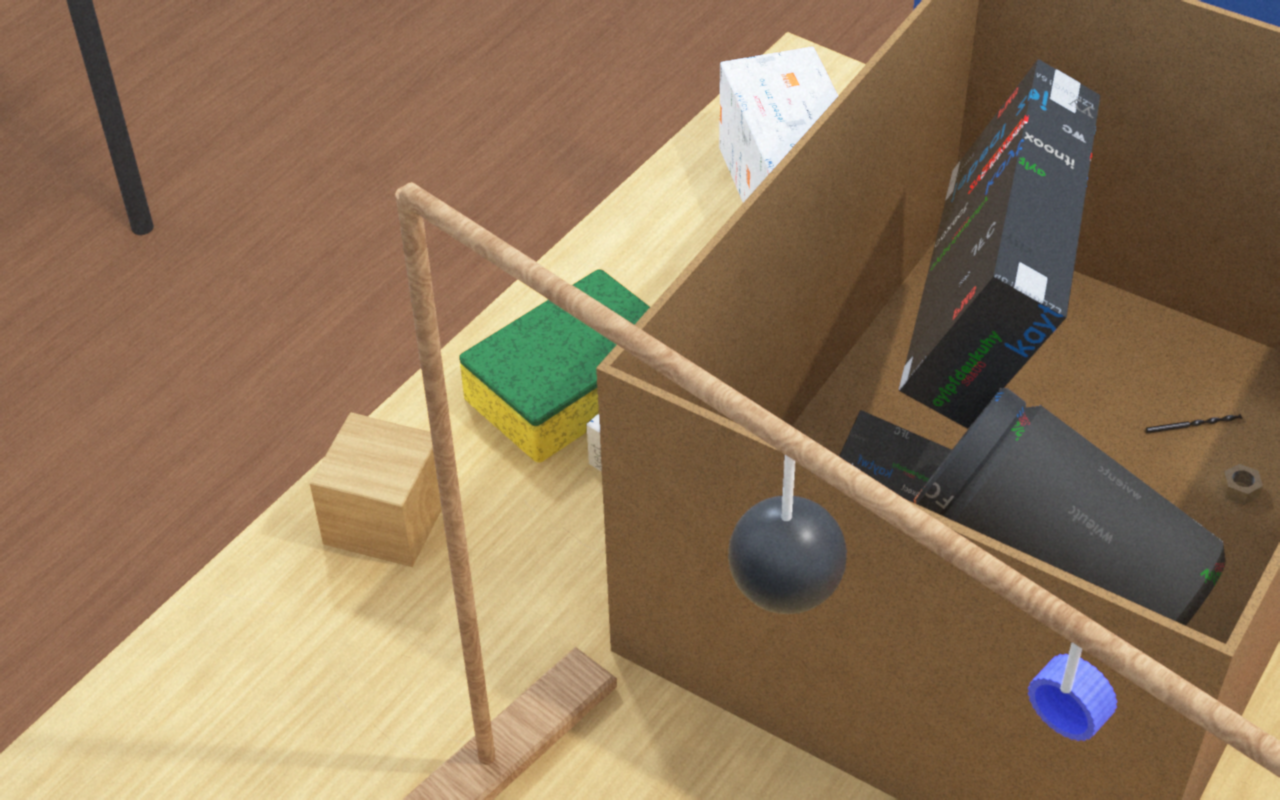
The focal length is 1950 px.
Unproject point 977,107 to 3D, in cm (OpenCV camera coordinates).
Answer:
(20.5, -17.8, 118.6)

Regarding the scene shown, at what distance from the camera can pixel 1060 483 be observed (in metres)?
0.891

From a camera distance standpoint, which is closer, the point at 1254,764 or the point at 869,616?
the point at 869,616

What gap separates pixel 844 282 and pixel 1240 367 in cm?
25.1

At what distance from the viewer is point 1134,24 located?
1.084m

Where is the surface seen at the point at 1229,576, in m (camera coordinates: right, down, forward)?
(0.322, 0.096, 1.064)

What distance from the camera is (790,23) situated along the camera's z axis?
2.710 metres

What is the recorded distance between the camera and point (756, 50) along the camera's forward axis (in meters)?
2.670

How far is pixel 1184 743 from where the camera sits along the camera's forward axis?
2.691 feet

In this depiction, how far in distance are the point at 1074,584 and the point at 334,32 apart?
2098 mm

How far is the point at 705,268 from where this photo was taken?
934 mm

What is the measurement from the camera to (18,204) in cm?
248.3

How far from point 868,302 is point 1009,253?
27.5 centimetres

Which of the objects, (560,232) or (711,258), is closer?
(711,258)

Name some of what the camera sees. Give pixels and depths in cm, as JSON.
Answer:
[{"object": "sponge", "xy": [545, 370], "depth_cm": 112.9}, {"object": "jar", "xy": [1074, 509], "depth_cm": 88.8}]

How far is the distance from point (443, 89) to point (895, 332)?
5.045 ft

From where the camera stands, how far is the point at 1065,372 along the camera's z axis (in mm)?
1170

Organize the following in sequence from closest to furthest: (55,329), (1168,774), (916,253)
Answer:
(1168,774) → (916,253) → (55,329)
